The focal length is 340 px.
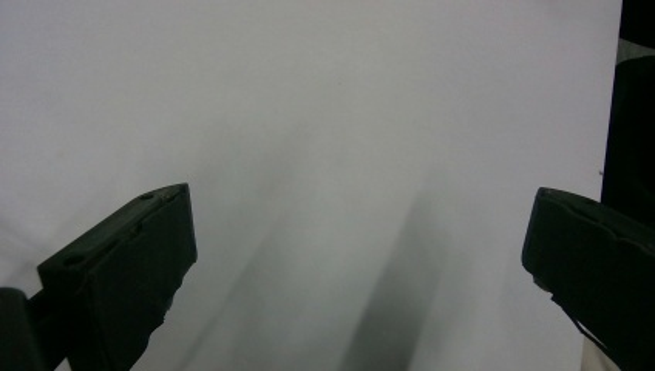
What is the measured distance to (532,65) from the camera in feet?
0.671

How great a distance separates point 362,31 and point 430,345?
0.533 ft

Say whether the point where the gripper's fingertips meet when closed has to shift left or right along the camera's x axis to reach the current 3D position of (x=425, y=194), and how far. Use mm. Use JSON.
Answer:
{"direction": "right", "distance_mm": 34}

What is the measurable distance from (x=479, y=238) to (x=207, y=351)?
0.381 feet

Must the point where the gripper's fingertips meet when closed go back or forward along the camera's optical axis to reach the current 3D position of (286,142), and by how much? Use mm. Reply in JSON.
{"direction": "forward", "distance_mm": 36}

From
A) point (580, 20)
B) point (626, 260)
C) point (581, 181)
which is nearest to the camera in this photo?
point (626, 260)

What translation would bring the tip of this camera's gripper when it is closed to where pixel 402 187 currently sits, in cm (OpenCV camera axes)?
(2.4, -0.7, 3.7)

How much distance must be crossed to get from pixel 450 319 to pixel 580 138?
0.433 ft

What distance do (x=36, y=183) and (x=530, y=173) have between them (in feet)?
0.703

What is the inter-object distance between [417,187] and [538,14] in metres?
0.177

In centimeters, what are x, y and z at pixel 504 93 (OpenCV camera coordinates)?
(10.0, -5.2, 18.9)

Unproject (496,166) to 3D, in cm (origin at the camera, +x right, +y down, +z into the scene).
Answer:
(8.3, -1.0, 16.5)

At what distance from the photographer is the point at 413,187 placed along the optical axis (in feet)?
0.496

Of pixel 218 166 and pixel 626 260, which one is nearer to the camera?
pixel 626 260

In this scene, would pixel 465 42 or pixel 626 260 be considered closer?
pixel 626 260

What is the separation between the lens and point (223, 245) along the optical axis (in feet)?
0.413

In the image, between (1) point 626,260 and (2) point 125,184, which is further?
(2) point 125,184

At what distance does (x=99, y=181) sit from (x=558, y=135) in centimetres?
22.2

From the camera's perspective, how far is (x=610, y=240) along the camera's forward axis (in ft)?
0.214

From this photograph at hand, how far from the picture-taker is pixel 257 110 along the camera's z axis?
155 millimetres

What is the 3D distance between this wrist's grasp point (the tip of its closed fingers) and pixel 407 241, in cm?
3.8

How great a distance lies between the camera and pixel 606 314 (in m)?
0.067

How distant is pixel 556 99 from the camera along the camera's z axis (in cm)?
19.4

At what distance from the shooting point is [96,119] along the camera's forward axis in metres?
0.139

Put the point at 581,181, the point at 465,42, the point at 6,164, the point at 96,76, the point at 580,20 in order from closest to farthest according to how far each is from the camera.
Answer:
the point at 6,164 → the point at 96,76 → the point at 581,181 → the point at 465,42 → the point at 580,20

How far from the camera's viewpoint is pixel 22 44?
14.9 cm

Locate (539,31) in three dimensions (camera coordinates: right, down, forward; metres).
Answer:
(0.141, -0.103, 0.222)
